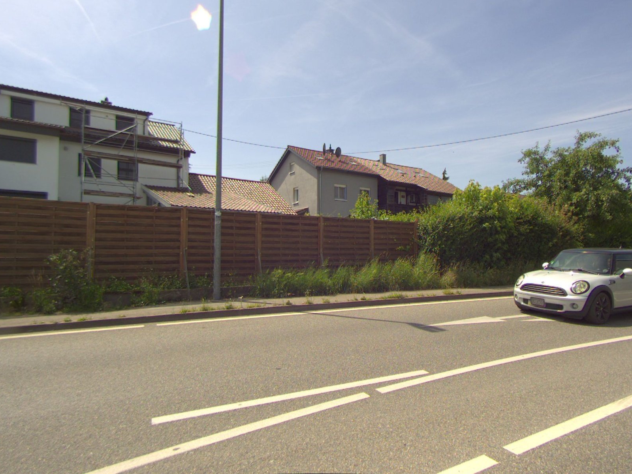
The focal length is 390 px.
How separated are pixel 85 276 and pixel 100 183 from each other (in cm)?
1714

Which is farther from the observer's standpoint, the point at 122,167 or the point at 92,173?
the point at 122,167

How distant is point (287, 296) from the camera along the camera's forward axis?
916 centimetres

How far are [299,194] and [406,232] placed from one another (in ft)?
73.7

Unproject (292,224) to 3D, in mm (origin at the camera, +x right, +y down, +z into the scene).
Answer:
(-644, -321, 10604)

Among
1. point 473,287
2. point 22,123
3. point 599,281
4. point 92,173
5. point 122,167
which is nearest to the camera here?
point 599,281

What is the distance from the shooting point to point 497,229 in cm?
1325

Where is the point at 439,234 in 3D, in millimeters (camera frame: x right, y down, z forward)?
(4003, -98, 12584)

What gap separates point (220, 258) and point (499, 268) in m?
9.38

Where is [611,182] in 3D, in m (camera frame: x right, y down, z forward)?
(13.28, -2.34, 17.29)

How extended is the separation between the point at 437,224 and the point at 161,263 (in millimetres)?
8263

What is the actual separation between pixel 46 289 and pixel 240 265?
4.02 metres

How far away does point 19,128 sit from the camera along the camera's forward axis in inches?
729

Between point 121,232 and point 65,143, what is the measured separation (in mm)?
17148

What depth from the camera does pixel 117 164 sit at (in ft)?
76.7

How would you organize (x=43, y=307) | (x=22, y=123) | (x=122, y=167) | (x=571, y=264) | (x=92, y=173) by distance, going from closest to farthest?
(x=43, y=307) → (x=571, y=264) → (x=22, y=123) → (x=92, y=173) → (x=122, y=167)

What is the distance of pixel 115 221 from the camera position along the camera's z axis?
8.43m

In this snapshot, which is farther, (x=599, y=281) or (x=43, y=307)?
(x=599, y=281)

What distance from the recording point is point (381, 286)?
1084 cm

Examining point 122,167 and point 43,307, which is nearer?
point 43,307

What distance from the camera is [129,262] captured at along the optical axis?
8529 mm

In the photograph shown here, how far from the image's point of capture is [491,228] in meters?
13.2

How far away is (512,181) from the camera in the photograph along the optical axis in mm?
19450
